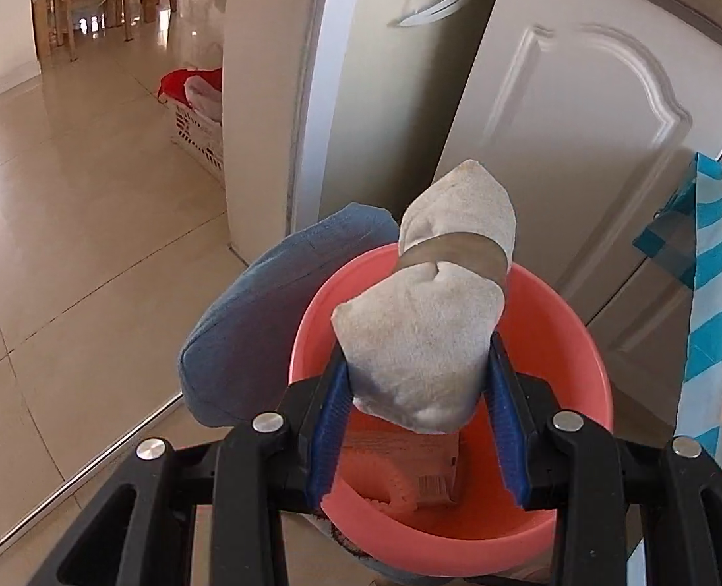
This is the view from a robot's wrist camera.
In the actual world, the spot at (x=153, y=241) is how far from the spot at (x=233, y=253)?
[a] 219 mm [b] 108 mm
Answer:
a
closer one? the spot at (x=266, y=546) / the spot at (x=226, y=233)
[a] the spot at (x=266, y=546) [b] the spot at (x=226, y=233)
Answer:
a
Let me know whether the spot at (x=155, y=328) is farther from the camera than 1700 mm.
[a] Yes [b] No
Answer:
b
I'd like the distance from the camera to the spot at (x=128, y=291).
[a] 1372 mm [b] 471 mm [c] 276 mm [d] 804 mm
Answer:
d
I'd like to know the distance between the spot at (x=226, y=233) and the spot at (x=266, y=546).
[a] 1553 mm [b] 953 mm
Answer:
b
